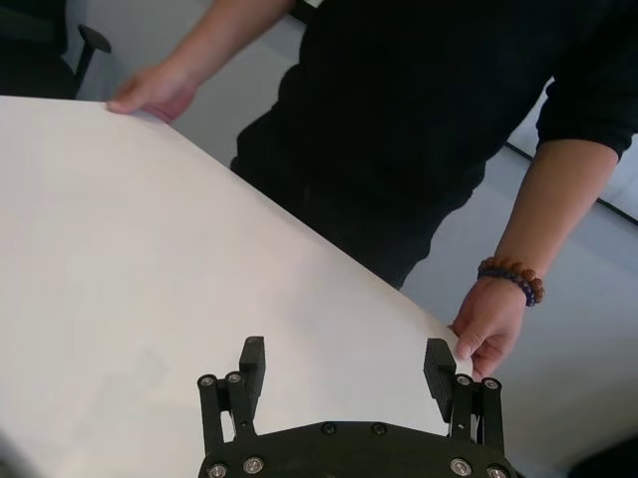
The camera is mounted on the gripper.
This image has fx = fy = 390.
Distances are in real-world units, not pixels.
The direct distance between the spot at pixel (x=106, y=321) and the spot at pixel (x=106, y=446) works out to 9 cm.
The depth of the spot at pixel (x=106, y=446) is 21 cm.
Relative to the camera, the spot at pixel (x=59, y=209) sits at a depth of 34 cm.
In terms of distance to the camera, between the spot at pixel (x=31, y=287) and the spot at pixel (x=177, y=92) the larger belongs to the spot at pixel (x=177, y=92).
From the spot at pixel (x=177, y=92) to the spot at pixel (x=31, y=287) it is 41 cm.
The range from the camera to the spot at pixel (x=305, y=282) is 43 cm.
